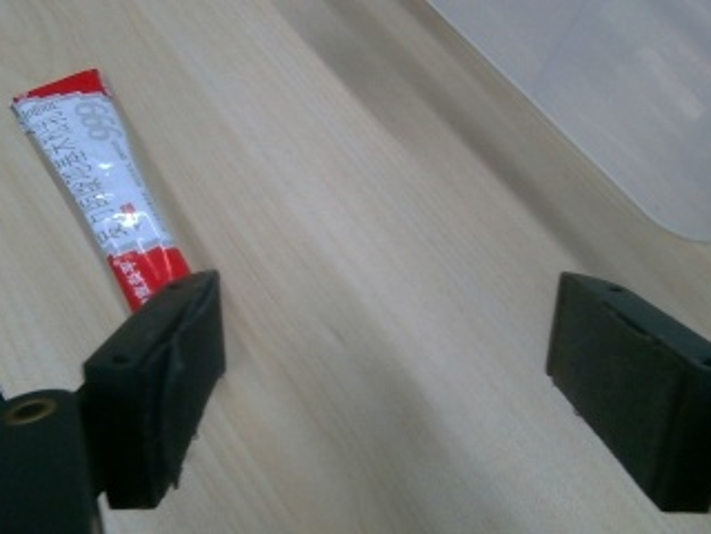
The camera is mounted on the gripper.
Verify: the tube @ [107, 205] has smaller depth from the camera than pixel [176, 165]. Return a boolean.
true
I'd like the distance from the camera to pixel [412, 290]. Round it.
17 cm
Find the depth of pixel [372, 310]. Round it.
16 cm
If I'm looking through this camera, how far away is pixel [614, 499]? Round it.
15 cm
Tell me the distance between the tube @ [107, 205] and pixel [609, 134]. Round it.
19 cm
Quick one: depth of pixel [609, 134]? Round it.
19 cm
